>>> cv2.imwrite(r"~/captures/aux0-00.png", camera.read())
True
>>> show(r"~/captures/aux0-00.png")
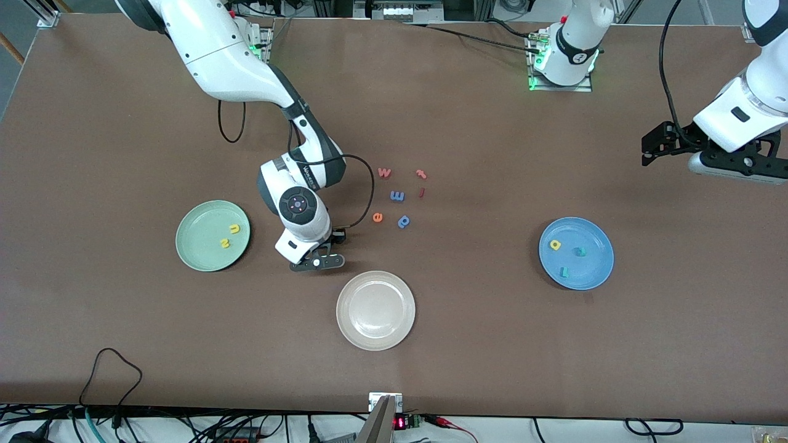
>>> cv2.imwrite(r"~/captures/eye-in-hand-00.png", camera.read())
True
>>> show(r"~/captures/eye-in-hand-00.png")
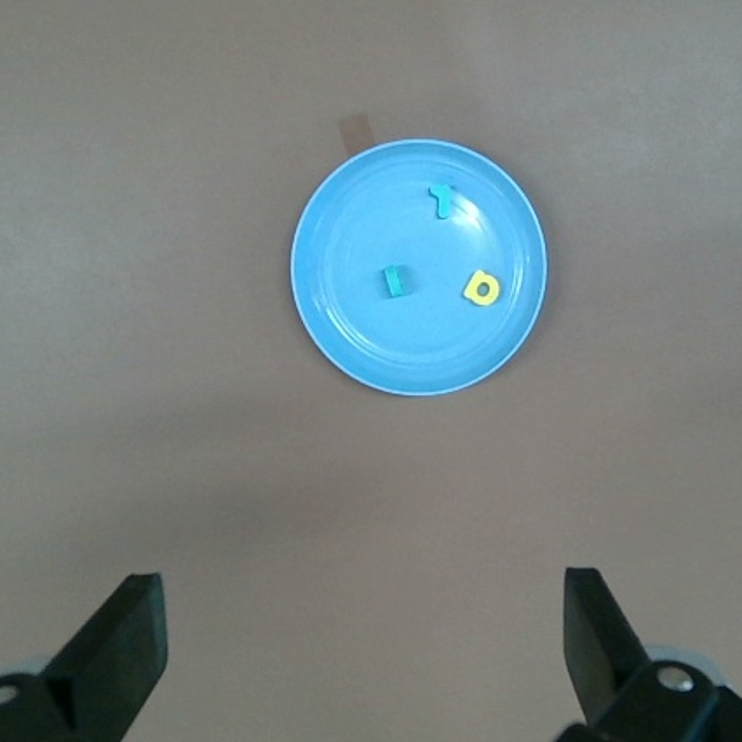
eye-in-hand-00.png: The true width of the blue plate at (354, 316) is 198 mm.
